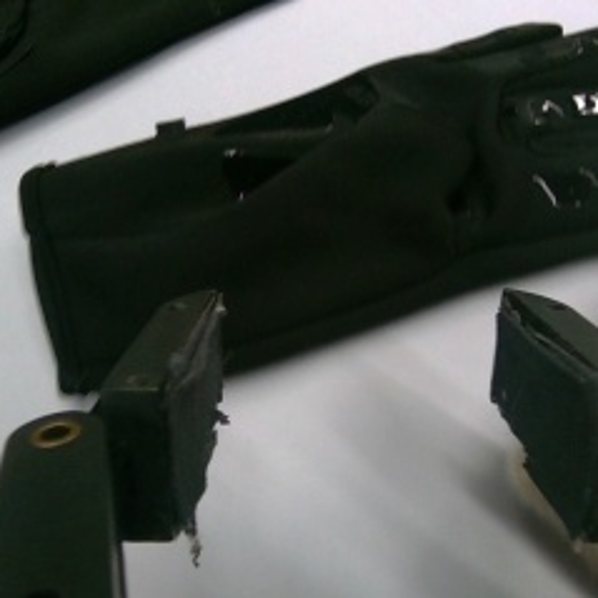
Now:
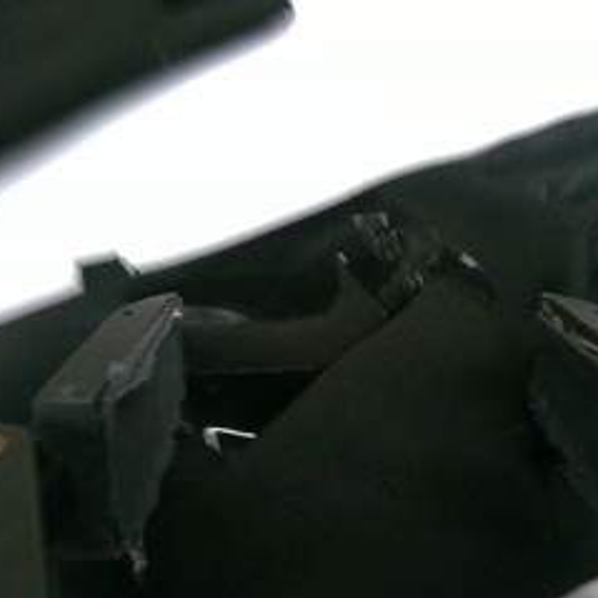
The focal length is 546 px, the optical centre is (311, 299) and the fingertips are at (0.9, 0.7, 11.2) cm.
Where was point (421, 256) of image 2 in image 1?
[387, 104]
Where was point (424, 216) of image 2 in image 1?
[392, 85]
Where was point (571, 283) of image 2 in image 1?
[490, 116]
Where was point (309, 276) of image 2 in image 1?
[312, 116]
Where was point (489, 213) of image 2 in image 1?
[434, 76]
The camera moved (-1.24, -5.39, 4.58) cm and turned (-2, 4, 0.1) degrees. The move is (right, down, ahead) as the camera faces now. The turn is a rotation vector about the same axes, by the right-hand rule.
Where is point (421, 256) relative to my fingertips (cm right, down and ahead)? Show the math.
Match in image 1: (387, 104)
Lens distortion: small
Without the rotation = (387, 104) rotated by (2, -4, -0.1) degrees = (349, 84)
Parallax in y = 84 − 256 = -172 px
Pixels from centre = 84 − 299 = -215 px
Depth = (focal length × move down − pixels from centre × move ahead) ÷ parallax = (546 × (-5.39) − (-215) × 4.58) ÷ (-172) = (-2942.94 − (-984.7)) ÷ (-172) = -1958.24 ÷ (-172) = 11.4 cm
Right of the camera = (x − centre x) × depth ÷ focal length = (421 − 311) × 11.4 ÷ 546 = 2.3 cm
Down from the camera = (y − centre y) × depth ÷ focal length = (256 − 299) × 11.4 ÷ 546 = -0.9 cm
Offset = (right, down, depth) − fingertips = (2.3, -0.9, 11.4) − (0.9, 0.7, 11.2) = (1.4, -1.6, 0.2) cm
Is that point where the fingertips would close? maybe
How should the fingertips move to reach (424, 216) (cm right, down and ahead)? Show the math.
Match in image 1: (392, 85)
Lens distortion: small
Without the rotation = (392, 85) rotated by (2, -4, -0.1) degrees = (354, 64)
Parallax in y = 64 − 216 = -152 px
Pixels from centre = 64 − 299 = -235 px
Depth = (focal length × move down − pixels from centre × move ahead) ÷ parallax = (546 × (-5.39) − (-235) × 4.58) ÷ (-152) = (-2942.94 − (-1076.3)) ÷ (-152) = -1866.64 ÷ (-152) = 12.3 cm
Right of the camera = (x − centre x) × depth ÷ focal length = (424 − 311) × 12.3 ÷ 546 = 2.5 cm
Down from the camera = (y − centre y) × depth ÷ focal length = (216 − 299) × 12.3 ÷ 546 = -1.9 cm
Offset = (right, down, depth) − fingertips = (2.5, -1.9, 12.3) − (0.9, 0.7, 11.2) = (1.6, -2.6, 1.1) cm
Is that point where the fingertips would close? no
